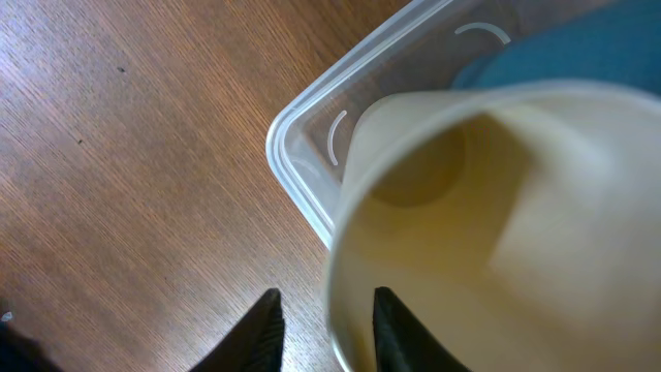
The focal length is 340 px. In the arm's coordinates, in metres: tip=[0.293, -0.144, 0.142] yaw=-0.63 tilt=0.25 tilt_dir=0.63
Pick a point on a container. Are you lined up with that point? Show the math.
Container: at (409, 58)
Going straight down, the gripper lands at: (314, 187)
Gap right in the image ≈ 0.066 m
Gap up in the image ≈ 0.091 m
Image right, in the arm's axes = (cos(yaw), sin(yaw)) = (cos(-0.63), sin(-0.63)) = (0.808, -0.589)
Image up, in the arm's axes = (-sin(yaw), cos(yaw)) = (0.589, 0.808)
Move = gap right * image right + gap up * image up = 0.066 * (0.808, -0.589) + 0.091 * (0.589, 0.808) = (0.107, 0.035) m
New position = tip + move = (0.293, -0.144) + (0.107, 0.035) = (0.400, -0.109) m
Distance to move = sqrt(0.107^2 + 0.035^2) = 0.113 m
Lined up (within 0.02 m)? 0.113 >= 0.02, so no
